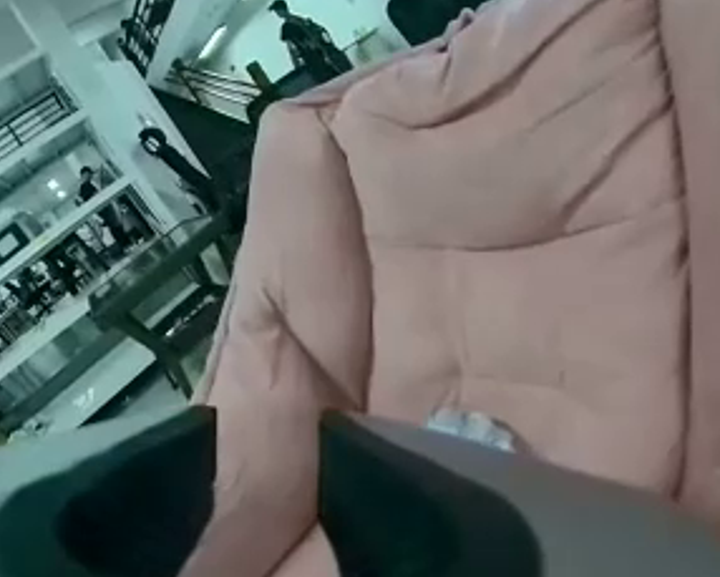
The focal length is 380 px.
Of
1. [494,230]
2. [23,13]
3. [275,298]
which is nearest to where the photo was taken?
[494,230]

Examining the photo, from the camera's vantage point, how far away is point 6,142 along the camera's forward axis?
1.57m

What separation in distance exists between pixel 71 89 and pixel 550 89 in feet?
8.49

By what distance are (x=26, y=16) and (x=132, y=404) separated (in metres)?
2.61

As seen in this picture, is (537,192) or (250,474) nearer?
(537,192)

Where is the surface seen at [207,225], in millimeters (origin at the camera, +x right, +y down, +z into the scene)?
(-566, -230, 1326)

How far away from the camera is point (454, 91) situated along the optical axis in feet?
1.12

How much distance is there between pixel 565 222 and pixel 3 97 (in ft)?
8.42

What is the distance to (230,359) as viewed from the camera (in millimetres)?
472

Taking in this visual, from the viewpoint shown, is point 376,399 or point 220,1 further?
point 220,1

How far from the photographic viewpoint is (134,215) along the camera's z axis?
6.880 ft

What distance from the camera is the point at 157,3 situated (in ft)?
11.29

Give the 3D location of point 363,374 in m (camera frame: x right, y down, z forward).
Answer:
(0.006, 0.113, 0.509)

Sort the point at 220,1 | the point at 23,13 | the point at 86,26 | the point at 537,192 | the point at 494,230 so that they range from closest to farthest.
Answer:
the point at 537,192 < the point at 494,230 < the point at 23,13 < the point at 86,26 < the point at 220,1

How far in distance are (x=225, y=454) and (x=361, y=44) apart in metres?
4.92

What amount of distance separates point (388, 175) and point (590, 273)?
0.23 meters

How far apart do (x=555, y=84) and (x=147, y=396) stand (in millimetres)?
2341

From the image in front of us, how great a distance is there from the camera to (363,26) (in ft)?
13.36

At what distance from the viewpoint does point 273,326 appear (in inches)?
18.99

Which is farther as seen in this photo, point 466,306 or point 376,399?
point 376,399

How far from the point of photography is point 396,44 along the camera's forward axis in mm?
4084

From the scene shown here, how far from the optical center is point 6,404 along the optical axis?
1930 millimetres

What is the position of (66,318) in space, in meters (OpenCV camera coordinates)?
(-1.531, 0.213, 1.647)
